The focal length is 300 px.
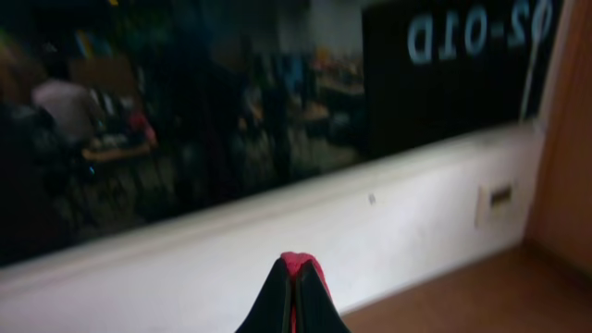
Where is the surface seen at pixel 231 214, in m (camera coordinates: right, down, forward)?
(-0.134, 0.097, 0.620)

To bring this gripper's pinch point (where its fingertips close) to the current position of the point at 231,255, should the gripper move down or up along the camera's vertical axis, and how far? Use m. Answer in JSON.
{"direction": "down", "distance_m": 0.153}

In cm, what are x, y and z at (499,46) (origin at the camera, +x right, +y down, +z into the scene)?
(50.3, -29.8, 73.5)

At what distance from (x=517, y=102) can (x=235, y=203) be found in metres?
0.806

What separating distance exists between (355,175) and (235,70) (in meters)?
0.349

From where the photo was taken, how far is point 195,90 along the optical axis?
55.1 cm

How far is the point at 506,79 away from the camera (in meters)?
0.779

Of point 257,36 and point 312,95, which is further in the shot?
point 312,95

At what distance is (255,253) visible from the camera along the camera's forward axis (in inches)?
25.55

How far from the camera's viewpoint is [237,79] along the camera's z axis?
22.35 inches

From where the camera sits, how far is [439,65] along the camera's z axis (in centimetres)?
69.9

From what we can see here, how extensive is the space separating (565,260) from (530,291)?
191 millimetres

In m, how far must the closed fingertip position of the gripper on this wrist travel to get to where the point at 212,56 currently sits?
0.524

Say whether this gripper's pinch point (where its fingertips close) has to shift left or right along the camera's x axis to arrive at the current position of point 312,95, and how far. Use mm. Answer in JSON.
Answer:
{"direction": "right", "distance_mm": 33}

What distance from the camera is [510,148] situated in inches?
31.35

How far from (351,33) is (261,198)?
39.0 centimetres

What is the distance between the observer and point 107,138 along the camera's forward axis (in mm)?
534

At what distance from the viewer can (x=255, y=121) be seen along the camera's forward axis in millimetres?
608

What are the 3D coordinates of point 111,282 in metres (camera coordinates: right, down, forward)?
(-0.353, 0.220, 0.566)

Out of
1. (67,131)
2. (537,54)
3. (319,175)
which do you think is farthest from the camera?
(537,54)

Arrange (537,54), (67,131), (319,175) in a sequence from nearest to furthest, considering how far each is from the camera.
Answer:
(67,131) < (319,175) < (537,54)

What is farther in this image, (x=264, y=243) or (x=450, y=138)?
(x=450, y=138)

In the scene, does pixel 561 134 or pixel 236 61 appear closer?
pixel 236 61

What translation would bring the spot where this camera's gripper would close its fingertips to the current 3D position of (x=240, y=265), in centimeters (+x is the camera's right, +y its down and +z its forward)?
(-12.1, 17.8, 55.2)

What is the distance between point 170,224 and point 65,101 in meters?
0.283

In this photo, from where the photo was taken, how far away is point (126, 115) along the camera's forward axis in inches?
20.89

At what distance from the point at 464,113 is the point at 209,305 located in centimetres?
78.0
